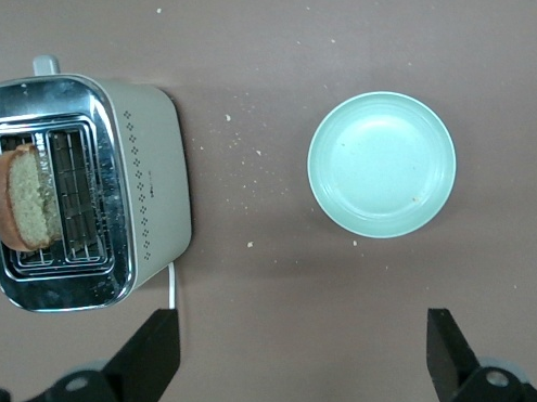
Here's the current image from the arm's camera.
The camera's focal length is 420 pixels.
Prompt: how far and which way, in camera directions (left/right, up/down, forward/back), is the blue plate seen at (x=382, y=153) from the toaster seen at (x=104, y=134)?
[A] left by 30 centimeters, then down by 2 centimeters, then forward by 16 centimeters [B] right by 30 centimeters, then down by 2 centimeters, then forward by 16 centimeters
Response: B

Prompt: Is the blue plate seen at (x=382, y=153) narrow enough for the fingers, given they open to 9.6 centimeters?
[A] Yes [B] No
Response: B

